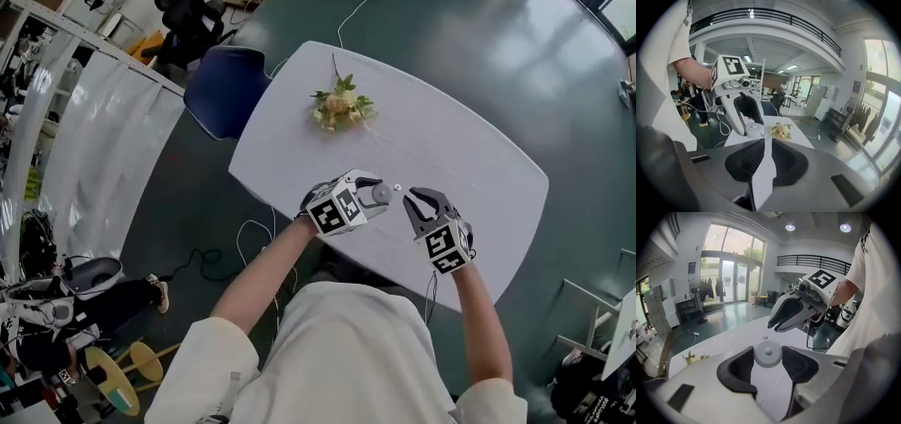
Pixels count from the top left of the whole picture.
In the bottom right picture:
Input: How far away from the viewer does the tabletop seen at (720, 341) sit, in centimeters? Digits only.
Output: 39.0
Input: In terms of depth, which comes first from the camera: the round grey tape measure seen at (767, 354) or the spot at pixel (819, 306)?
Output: round grey tape measure seen at (767, 354)
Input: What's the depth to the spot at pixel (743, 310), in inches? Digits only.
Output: 112.6
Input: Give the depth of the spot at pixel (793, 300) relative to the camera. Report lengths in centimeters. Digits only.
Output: 15.8
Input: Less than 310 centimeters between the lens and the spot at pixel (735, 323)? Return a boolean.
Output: true
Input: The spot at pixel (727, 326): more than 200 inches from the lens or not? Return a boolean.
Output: false
